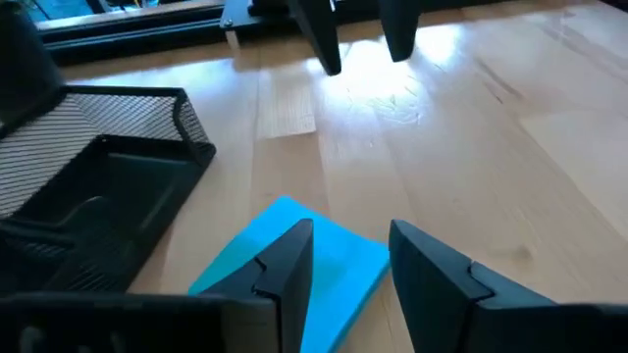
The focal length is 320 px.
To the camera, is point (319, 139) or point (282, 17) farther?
point (282, 17)

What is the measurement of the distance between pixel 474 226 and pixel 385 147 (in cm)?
7.9

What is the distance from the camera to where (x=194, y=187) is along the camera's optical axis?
21.0 cm

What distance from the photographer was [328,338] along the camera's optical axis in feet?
0.444

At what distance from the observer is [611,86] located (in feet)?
0.796

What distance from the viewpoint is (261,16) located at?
1.141 ft

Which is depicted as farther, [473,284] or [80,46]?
[80,46]

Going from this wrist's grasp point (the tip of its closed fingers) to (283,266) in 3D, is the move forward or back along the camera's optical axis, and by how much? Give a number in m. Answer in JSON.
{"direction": "back", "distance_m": 0.038}

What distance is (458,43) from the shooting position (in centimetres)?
31.4

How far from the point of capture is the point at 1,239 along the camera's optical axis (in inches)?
6.02

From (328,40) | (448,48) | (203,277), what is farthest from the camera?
(448,48)

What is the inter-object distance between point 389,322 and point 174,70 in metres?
0.321

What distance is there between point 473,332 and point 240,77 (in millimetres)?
299

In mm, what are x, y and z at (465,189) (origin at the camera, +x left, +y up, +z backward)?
(-88, -6, -188)

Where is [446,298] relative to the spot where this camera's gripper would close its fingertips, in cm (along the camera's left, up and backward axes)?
(-1.6, -0.5, 4.5)

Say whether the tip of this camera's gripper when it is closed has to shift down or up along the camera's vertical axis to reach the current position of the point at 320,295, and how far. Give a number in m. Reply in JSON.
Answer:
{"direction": "down", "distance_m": 0.036}

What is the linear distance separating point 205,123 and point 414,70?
0.189 metres

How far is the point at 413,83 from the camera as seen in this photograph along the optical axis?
0.271 m

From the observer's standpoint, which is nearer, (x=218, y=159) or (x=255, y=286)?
(x=255, y=286)

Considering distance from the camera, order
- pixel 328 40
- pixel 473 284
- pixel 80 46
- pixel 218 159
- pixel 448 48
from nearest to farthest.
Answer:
pixel 473 284, pixel 328 40, pixel 218 159, pixel 448 48, pixel 80 46

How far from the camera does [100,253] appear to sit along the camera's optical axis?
14.4 cm

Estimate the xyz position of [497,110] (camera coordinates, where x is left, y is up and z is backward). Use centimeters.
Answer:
(-13.5, 5.2, -23.6)

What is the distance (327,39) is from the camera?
0.107 meters

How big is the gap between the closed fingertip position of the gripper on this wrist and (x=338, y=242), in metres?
0.060

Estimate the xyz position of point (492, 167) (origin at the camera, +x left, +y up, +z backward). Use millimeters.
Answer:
(-110, 8, -198)

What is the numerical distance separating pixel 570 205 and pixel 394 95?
144 millimetres

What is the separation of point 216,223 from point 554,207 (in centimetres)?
19.2
